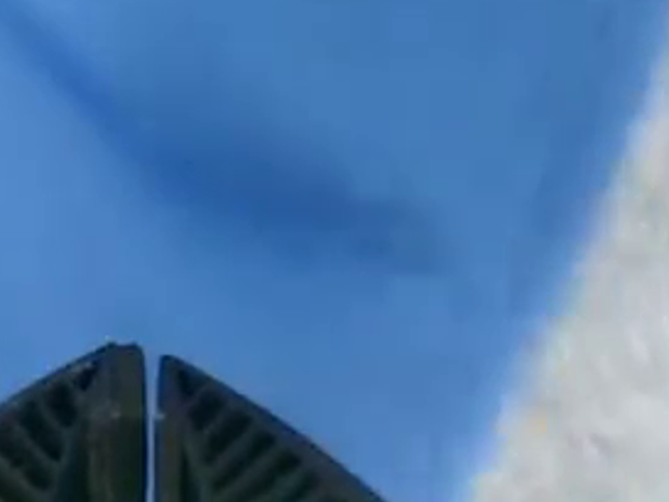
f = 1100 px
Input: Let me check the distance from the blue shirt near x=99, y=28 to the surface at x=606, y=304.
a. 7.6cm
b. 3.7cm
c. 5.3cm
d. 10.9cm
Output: d
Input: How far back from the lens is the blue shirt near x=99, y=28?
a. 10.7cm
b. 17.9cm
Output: b
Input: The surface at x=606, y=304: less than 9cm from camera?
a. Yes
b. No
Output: b
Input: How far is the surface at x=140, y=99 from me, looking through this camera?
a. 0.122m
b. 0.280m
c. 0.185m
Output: c
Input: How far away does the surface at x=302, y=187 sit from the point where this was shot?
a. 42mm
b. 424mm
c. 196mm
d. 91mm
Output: c
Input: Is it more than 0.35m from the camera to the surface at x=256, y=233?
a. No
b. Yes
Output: a
